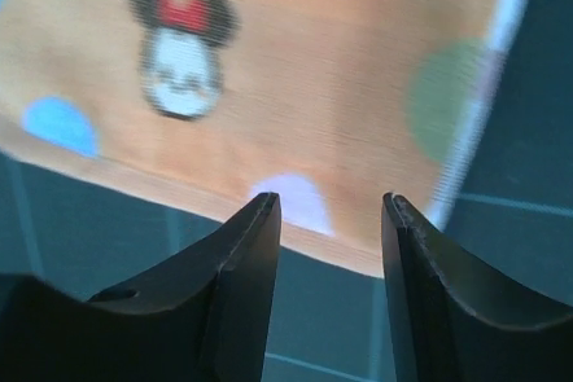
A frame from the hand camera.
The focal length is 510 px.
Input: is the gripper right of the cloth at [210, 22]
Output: yes
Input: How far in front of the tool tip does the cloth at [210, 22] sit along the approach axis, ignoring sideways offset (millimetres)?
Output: 87 millimetres
